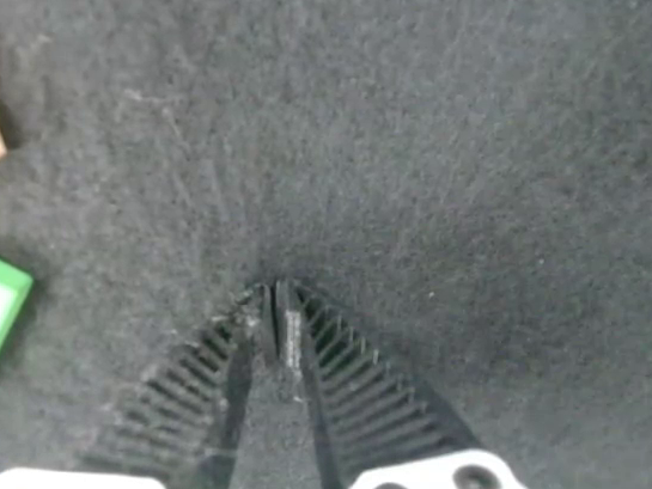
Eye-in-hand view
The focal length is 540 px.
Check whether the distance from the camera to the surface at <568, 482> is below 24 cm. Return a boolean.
True
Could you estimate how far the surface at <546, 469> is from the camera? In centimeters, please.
14.5 cm
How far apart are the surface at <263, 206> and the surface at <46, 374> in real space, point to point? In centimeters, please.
6.6 cm
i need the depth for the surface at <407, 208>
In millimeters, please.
122 mm
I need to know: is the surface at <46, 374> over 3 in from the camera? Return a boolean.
True
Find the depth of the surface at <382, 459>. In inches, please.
3.3 in
